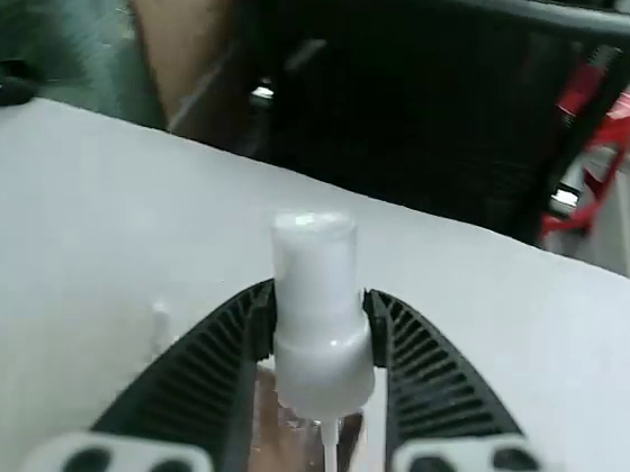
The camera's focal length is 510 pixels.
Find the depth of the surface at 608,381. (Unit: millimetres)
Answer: Roughly 438 millimetres
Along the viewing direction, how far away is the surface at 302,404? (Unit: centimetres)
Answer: Roughly 13.3 centimetres
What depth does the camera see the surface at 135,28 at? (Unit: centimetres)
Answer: Roughly 111.1 centimetres
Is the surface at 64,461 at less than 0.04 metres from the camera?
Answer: No
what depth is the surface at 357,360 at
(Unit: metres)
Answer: Roughly 0.129 metres
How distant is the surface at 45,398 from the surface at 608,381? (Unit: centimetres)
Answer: Roughly 47.2 centimetres
